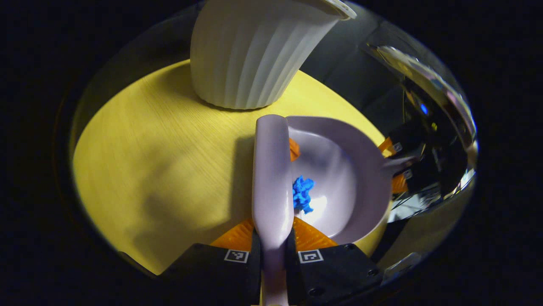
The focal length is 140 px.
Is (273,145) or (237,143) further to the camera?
(237,143)

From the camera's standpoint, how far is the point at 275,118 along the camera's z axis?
14.5 cm

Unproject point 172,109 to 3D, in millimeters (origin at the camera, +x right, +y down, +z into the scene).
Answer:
(-167, -89, 173)

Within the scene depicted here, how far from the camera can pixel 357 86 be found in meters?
0.426

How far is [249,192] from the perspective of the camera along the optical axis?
161 mm

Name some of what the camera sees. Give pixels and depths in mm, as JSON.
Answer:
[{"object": "small square black-and-white marker", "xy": [235, 256], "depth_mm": 61}]

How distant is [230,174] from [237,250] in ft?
0.355

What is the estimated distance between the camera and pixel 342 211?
6.94 inches

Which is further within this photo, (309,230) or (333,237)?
(333,237)

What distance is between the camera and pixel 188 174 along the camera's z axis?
0.146m

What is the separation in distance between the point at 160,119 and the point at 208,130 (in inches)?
3.67

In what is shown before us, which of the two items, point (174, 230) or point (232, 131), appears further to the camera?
point (232, 131)

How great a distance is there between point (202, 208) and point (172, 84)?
275 millimetres

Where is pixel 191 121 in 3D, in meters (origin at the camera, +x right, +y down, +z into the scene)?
(-0.123, -0.060, 0.178)

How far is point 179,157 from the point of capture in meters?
0.151

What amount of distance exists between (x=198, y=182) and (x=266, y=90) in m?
0.165

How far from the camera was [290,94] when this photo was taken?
27.7 centimetres

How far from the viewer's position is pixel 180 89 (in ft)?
0.625
